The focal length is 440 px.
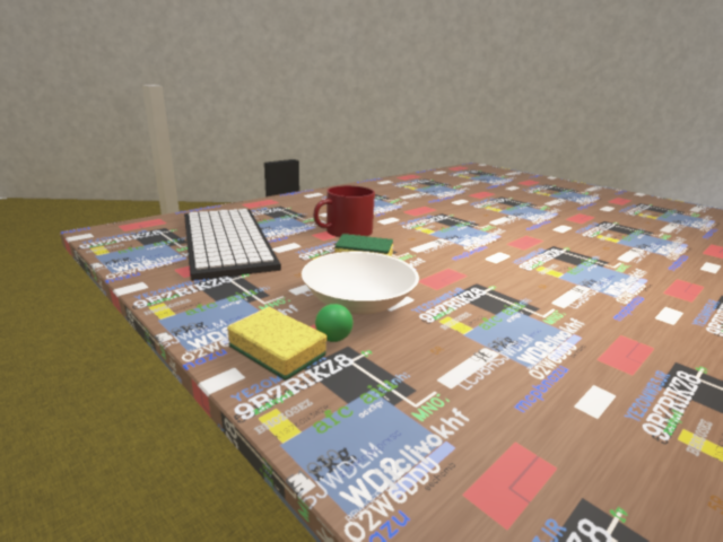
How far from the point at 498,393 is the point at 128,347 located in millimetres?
1888

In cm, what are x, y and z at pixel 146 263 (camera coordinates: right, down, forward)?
(-33.2, -1.1, 67.7)

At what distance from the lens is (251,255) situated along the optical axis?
678 mm

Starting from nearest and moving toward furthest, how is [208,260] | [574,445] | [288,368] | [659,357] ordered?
1. [574,445]
2. [288,368]
3. [659,357]
4. [208,260]

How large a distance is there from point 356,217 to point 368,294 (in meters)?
0.237

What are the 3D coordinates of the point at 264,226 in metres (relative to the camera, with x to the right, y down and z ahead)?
(-0.190, -0.088, 0.862)

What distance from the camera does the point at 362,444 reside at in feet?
1.189

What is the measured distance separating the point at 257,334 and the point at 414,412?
0.179 m

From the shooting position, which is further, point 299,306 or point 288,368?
point 299,306

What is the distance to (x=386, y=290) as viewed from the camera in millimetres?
609

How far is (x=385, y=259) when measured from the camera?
2.074 ft

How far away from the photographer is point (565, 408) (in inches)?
16.25

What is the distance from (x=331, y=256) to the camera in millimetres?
628

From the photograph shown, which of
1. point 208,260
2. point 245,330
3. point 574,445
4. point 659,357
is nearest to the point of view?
point 574,445

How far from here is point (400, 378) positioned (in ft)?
1.454

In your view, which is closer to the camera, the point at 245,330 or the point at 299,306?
the point at 245,330

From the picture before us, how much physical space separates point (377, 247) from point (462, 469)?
400 millimetres

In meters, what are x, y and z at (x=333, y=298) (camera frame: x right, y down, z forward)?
(-0.032, 0.032, 0.514)

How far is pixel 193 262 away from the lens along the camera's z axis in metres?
0.653

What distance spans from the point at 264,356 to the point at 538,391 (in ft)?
0.900

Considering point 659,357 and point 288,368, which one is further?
point 659,357

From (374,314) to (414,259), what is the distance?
20.5 cm

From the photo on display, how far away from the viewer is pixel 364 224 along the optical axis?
0.814 m
